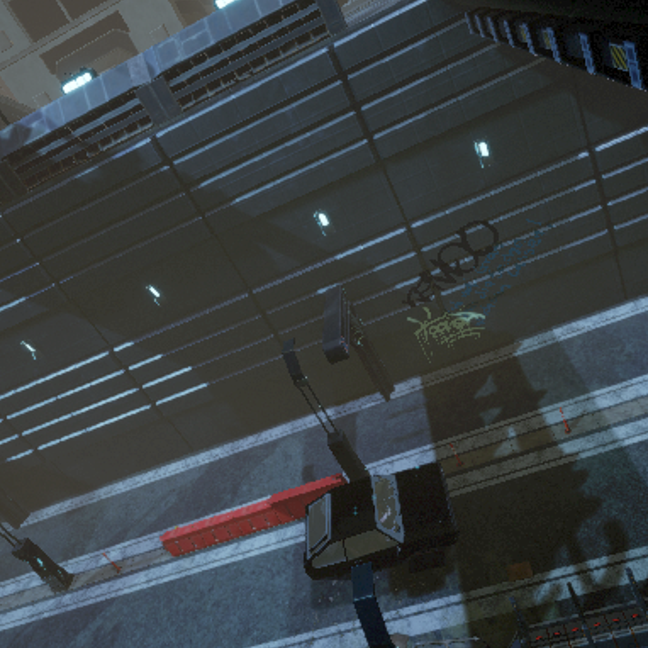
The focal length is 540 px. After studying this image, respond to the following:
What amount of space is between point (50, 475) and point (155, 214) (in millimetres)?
14035

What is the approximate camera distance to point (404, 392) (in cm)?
2056

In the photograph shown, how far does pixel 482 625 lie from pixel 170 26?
1332 inches

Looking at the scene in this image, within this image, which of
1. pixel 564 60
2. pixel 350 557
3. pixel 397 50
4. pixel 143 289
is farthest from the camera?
pixel 143 289

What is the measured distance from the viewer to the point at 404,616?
547 inches

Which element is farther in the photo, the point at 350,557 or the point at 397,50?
the point at 397,50

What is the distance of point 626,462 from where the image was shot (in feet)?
47.0

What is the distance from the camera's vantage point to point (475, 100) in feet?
50.5

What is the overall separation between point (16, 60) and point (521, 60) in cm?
3204

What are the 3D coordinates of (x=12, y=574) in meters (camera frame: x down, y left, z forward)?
(9.91, 12.41, 22.74)

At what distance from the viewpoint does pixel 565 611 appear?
484 inches

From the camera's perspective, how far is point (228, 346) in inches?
803

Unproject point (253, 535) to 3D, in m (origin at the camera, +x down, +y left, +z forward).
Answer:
(6.88, 2.28, 18.43)

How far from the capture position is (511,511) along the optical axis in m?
14.8

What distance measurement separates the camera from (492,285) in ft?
61.1

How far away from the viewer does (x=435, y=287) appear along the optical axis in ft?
63.1

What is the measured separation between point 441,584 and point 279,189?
12083mm

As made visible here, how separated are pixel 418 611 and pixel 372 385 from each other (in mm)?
8912

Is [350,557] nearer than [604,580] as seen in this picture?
No

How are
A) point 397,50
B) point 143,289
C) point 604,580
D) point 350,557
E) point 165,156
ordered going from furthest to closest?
point 143,289
point 165,156
point 397,50
point 350,557
point 604,580

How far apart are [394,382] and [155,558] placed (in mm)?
10573

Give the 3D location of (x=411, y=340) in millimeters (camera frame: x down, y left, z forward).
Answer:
(531, -3285, 20194)

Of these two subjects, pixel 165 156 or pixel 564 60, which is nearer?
pixel 564 60
